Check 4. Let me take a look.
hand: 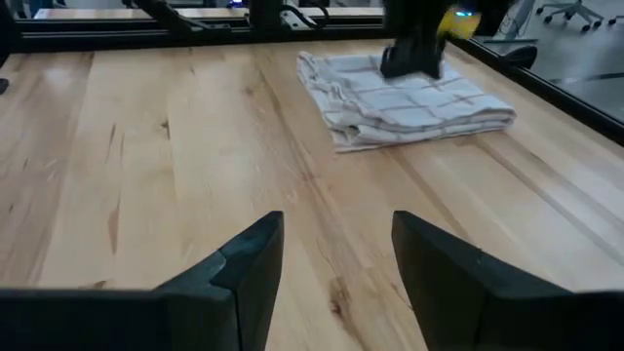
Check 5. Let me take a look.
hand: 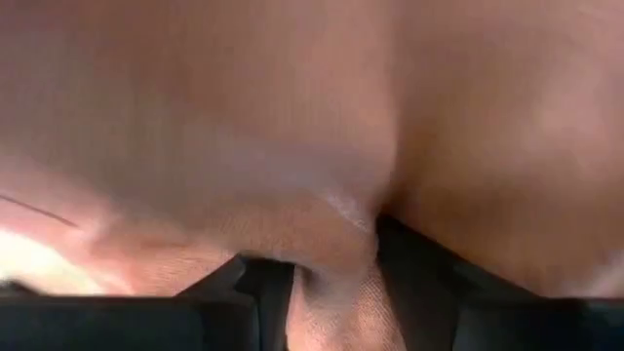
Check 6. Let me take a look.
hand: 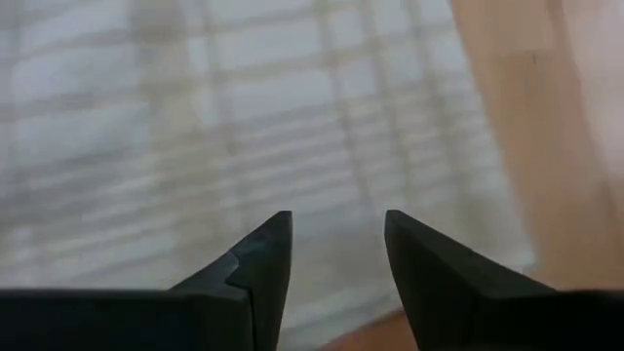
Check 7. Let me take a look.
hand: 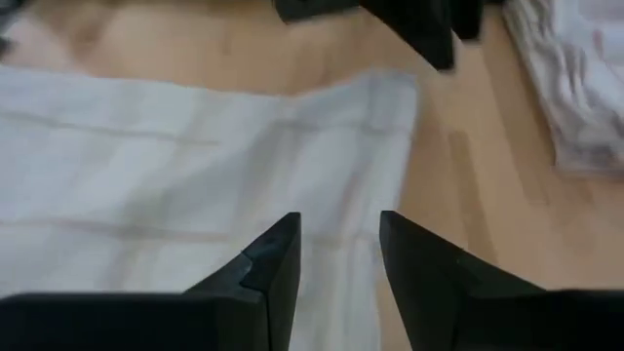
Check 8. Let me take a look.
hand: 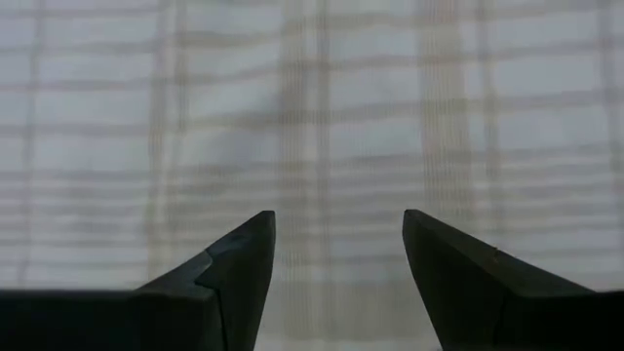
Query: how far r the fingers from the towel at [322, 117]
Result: 5.5 centimetres
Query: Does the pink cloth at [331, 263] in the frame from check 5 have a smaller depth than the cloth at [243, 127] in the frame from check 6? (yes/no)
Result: yes
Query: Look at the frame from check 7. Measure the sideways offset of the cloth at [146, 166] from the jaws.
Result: 12.0 centimetres to the left
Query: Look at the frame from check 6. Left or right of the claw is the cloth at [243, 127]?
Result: left
